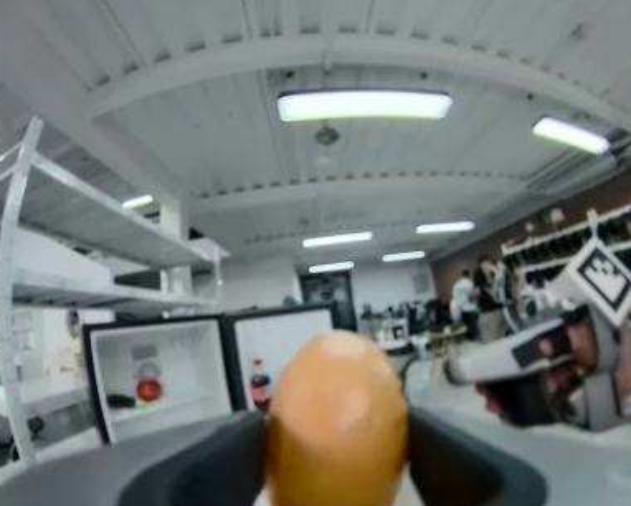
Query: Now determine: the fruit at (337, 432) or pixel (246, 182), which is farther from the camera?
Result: Pixel (246, 182)
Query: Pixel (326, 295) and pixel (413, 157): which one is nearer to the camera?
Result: Pixel (413, 157)
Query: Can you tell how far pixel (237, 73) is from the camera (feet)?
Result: ~5.1 feet
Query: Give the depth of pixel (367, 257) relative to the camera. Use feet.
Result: ~17.8 feet
